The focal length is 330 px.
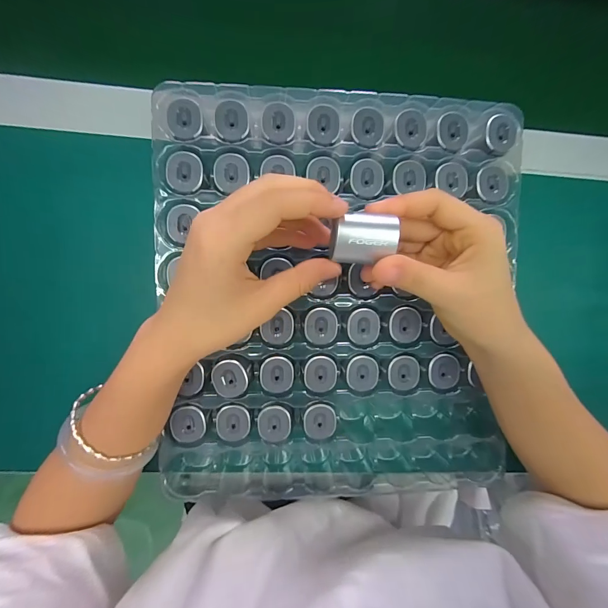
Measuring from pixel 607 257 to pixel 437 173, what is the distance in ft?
0.806

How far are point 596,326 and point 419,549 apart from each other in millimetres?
309

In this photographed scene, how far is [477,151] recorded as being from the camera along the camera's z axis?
268 mm

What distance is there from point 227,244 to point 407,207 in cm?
10.7

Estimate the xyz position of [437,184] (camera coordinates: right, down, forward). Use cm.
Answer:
(11.0, -9.8, 26.8)

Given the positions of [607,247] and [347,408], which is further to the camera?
[607,247]

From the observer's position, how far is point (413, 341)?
10.84 inches

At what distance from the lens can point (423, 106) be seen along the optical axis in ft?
0.860

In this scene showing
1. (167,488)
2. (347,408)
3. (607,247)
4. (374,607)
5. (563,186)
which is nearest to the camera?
(374,607)

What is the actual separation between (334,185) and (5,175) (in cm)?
32.3

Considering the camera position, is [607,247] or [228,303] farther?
[607,247]

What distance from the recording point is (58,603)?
0.604 ft

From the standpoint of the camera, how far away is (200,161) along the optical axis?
9.79 inches

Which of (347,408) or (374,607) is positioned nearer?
(374,607)

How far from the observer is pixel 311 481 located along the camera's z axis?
27.7cm

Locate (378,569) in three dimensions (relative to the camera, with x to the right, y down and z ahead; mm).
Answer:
(52, 184, 227)

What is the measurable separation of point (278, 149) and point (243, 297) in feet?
0.456

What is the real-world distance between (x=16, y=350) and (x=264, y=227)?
0.366m

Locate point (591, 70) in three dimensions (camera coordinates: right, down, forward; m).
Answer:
(1.142, -0.927, 1.298)

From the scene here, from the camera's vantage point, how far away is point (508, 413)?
25.6 centimetres

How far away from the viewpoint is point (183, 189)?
0.817 feet

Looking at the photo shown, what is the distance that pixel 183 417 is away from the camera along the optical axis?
262 millimetres

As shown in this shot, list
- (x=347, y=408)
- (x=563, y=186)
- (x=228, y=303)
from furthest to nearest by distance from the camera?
1. (x=563, y=186)
2. (x=347, y=408)
3. (x=228, y=303)
